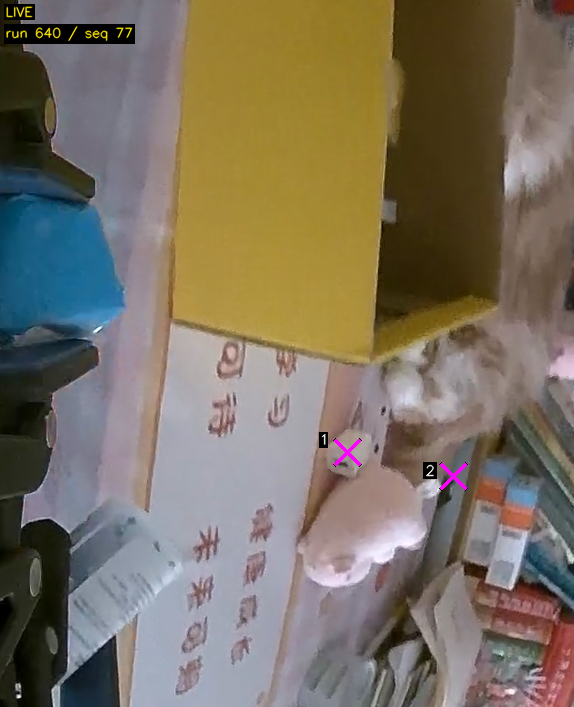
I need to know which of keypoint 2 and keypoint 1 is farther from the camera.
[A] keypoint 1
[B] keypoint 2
B
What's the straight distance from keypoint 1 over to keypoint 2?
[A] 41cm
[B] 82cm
A
